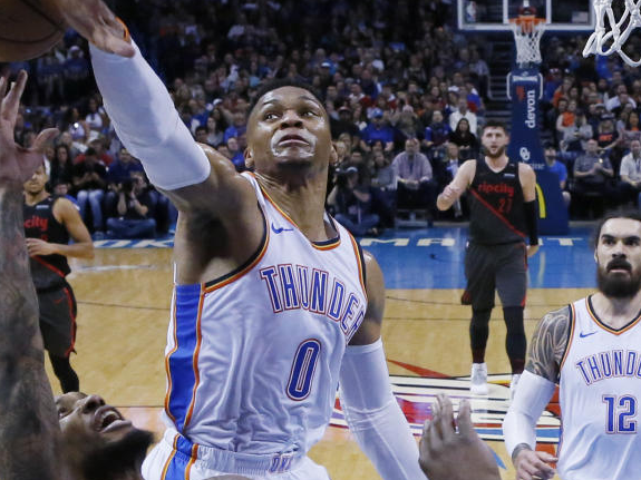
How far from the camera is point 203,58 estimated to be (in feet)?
75.1

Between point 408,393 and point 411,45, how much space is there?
16.0 meters

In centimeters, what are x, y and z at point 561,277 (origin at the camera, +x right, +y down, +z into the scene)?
(262, 41, 1387)

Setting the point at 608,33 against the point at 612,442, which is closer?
the point at 612,442

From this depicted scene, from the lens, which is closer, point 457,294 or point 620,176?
point 457,294

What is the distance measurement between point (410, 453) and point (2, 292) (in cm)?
164

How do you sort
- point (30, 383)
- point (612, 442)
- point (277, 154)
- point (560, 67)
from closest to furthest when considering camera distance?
point (30, 383) < point (277, 154) < point (612, 442) < point (560, 67)

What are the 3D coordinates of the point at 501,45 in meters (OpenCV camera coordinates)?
(3.33, -3.60, 23.66)

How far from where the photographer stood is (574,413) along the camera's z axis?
14.5ft

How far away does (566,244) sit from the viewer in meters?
16.7

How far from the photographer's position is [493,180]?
862 cm

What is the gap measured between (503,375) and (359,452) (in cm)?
230

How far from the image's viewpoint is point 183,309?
3192 millimetres

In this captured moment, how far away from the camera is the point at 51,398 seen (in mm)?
2249

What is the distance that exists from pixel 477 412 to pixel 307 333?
505cm

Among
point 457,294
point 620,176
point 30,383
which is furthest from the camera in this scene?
point 620,176

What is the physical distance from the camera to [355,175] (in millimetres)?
17521

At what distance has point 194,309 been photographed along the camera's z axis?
317cm

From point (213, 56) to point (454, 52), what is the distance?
171 inches

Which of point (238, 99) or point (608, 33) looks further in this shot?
point (238, 99)

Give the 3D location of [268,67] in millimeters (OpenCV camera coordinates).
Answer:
(-935, -3075, 22718)

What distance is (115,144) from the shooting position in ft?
63.9

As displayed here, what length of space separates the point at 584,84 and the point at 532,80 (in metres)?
3.64
